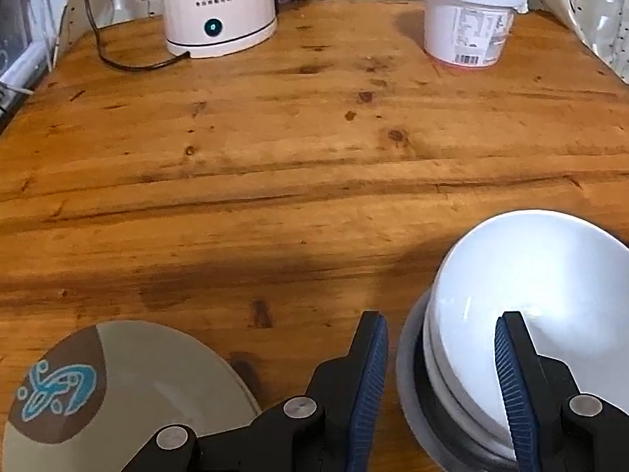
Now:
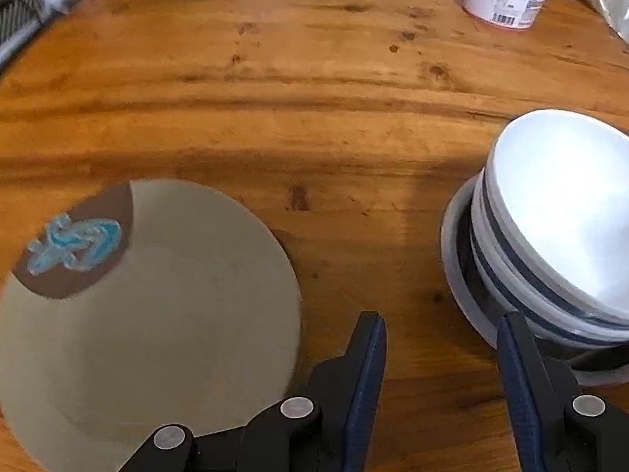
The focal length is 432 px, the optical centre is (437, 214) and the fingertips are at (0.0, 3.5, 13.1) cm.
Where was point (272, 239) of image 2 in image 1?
[232, 375]
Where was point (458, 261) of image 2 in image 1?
[413, 387]
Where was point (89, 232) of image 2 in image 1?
[68, 377]
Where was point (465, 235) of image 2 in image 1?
[419, 359]
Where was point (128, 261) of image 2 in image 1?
[107, 402]
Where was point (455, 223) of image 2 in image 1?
[410, 348]
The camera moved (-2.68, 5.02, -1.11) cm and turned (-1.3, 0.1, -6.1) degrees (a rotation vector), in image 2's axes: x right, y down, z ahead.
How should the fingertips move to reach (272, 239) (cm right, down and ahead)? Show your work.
Match in image 1: (232, 375)
Lens distortion: too large to triangulate
Estimated depth ~ 17.9 cm
Right of the camera ~ -7.2 cm
Down from the camera ~ 1.1 cm
From the fingertips = (right, down, depth) - fingertips = (-7.2, 1.1, 17.9) - (0.0, 3.5, 13.1) = (-7.2, -2.4, 4.8) cm
Between the fingers? no
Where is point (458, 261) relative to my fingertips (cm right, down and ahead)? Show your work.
Match in image 1: (413, 387)
Lens distortion: too large to triangulate
Estimated depth ~ 18.5 cm
Right of the camera = (x - centre x) * depth / focal length = (458 - 437) * 18.5 / 432 = 0.9 cm
Down from the camera = (y - centre y) * depth / focal length = (261 - 214) * 18.5 / 432 = 2.0 cm
From the fingertips = (right, down, depth) - fingertips = (0.9, 2.0, 18.5) - (0.0, 3.5, 13.1) = (0.9, -1.5, 5.4) cm
Between the fingers? no
